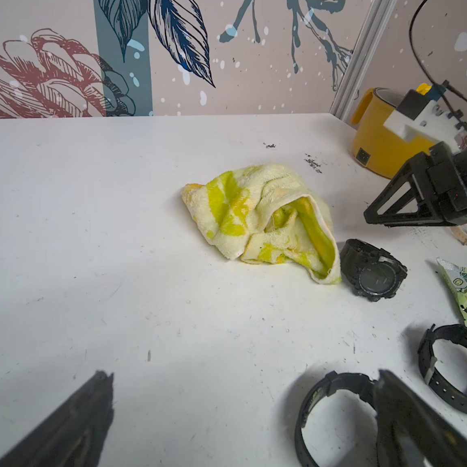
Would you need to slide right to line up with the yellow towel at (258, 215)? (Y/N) Y
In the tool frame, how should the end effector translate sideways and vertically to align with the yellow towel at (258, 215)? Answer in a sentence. Shift 1.9 centimeters to the right and 4.4 centimeters down.
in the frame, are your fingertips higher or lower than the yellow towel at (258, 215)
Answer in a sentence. The fingertips are lower in the frame.
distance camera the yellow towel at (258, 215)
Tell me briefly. Roughly 31.9 centimeters.
